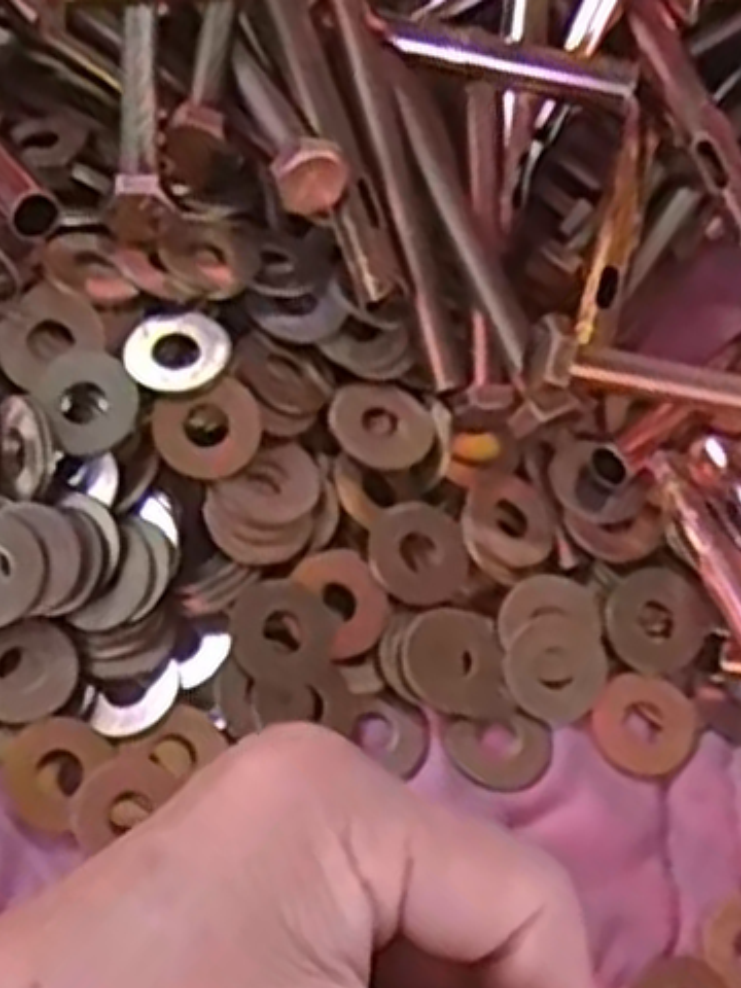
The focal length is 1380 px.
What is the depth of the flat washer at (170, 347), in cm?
31.8
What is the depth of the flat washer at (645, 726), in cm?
32.4
